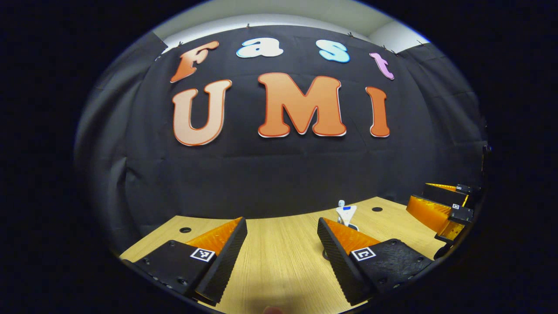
Q: The spot at pixel x=176, y=87 and the spot at pixel x=322, y=228: distance? (Unit: centimetres) Number only.
A: 81.1
Q: Is the spot at pixel x=221, y=128 in excess of 70 centimetres from the lens? True or false?
A: False
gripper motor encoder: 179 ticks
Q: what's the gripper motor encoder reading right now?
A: the gripper motor encoder reads 179 ticks.
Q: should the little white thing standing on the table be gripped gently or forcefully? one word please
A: gently
Q: Looking at this photo, what's the depth of the light wooden desktop @ x=279, y=257? (Unit: centimetres) Number only.
A: 35.0
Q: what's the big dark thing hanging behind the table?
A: it's a black cloth or curtain used as a backdrop.
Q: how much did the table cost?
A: can't tell from the photo
